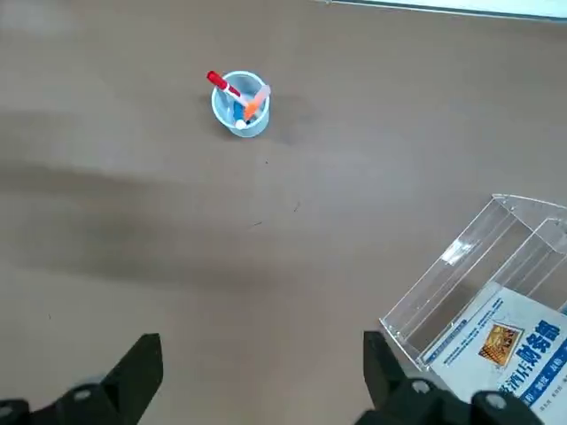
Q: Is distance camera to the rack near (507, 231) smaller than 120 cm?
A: Yes
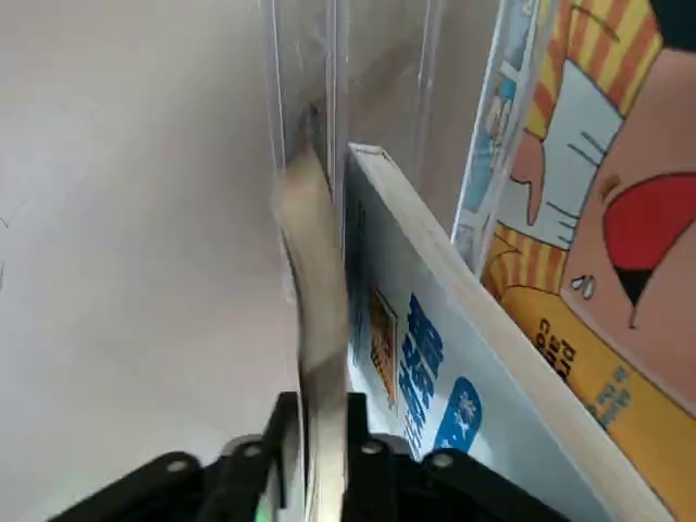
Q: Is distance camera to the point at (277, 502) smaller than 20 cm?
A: Yes
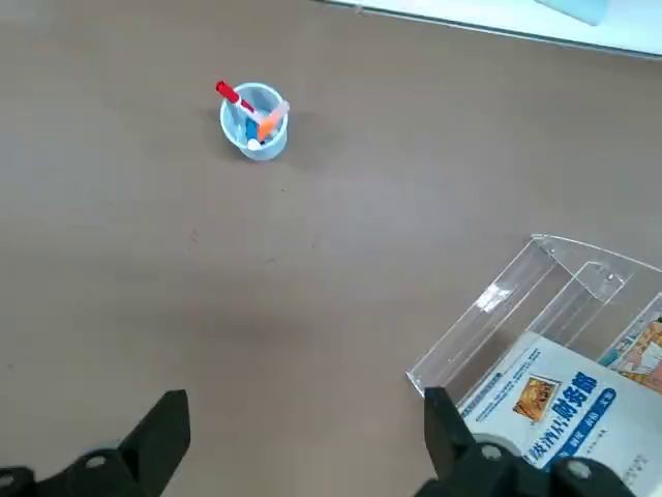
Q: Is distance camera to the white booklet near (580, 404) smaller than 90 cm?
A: Yes
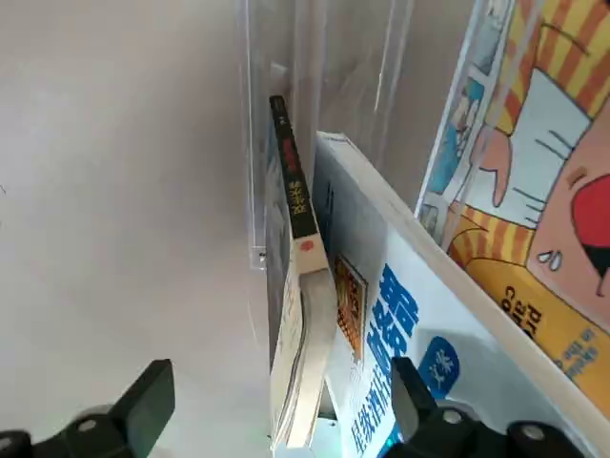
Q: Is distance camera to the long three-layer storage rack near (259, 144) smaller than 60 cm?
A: Yes
